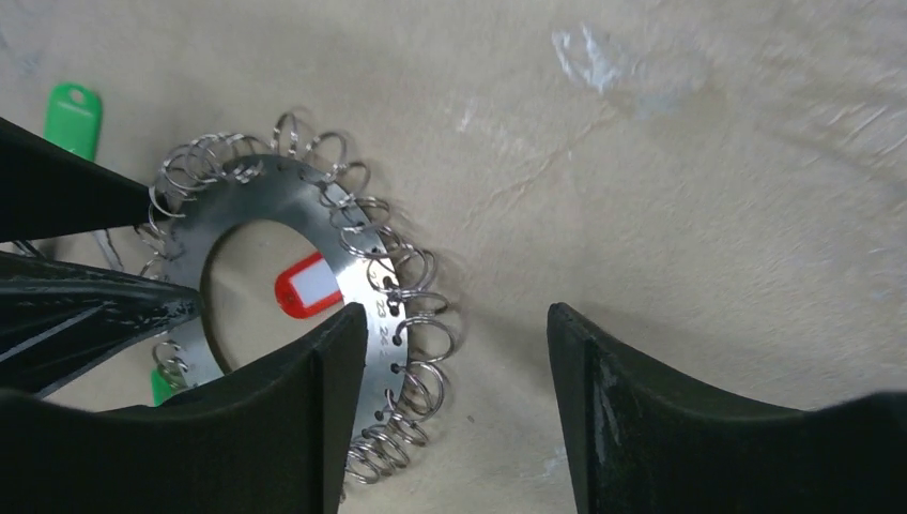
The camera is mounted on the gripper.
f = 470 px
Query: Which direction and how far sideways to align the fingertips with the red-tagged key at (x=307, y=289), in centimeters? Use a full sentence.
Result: I need to move sideways to line up with the red-tagged key at (x=307, y=289), and the move is 6 centimeters left.
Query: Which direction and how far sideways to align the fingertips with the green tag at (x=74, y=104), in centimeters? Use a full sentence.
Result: I need to move sideways to line up with the green tag at (x=74, y=104), and the move is 19 centimeters left.
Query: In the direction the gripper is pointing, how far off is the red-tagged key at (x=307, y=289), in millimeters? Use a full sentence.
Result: Along where the gripper points, the separation between its tips and the red-tagged key at (x=307, y=289) is 31 millimeters.
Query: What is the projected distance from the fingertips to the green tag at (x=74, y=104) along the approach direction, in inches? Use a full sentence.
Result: The fingertips would draw even with the green tag at (x=74, y=104) after a forward move of 5 inches.
